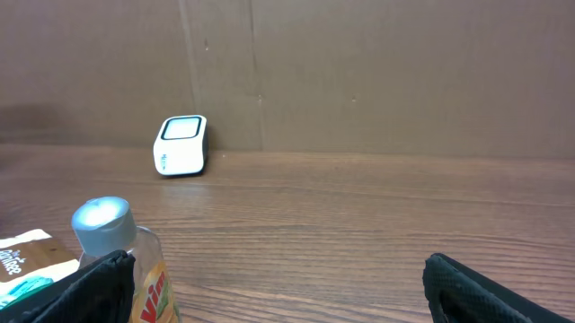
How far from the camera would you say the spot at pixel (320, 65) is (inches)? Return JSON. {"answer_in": 22.2}
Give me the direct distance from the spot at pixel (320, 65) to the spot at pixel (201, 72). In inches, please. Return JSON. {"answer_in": 9.7}
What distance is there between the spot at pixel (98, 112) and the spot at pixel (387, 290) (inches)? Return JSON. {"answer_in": 28.6}
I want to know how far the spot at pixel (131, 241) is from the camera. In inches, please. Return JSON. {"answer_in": 7.1}
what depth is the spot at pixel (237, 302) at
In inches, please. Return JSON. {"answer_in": 11.8}
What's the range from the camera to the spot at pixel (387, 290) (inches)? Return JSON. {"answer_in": 12.0}
